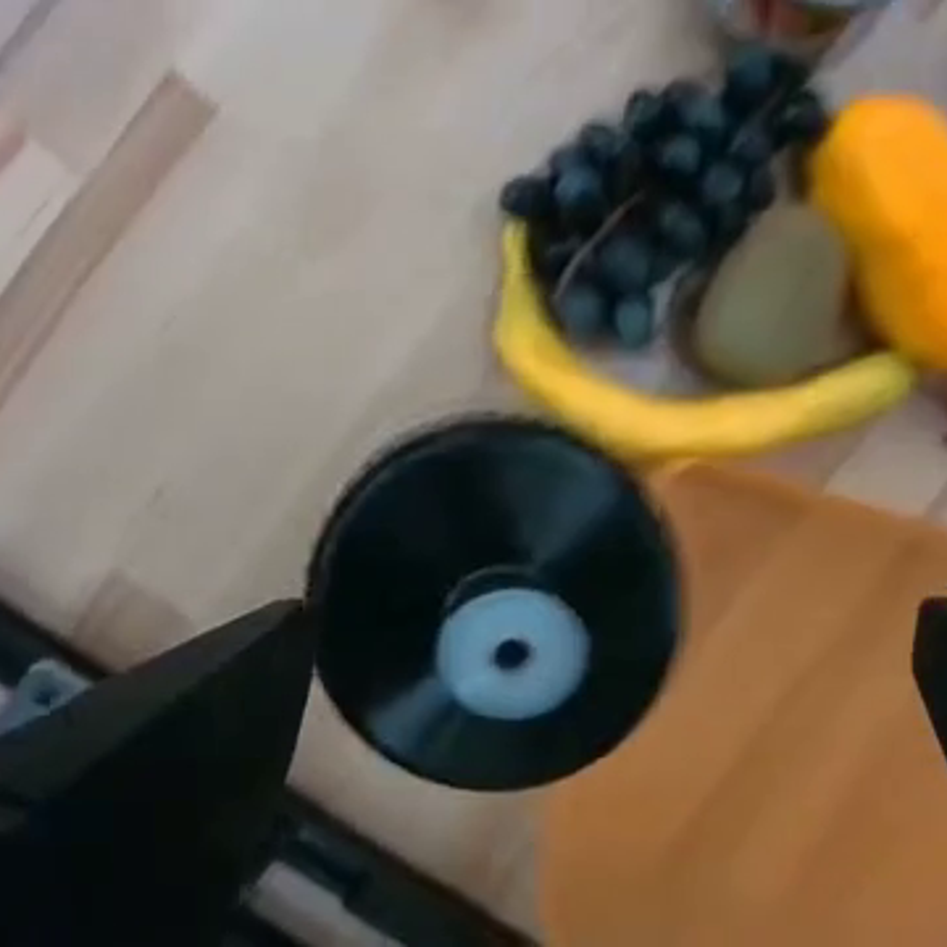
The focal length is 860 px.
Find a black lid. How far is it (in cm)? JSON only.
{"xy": [495, 606], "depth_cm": 11.8}
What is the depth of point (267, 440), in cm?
33.4
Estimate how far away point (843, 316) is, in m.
0.341
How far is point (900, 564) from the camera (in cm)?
37.0
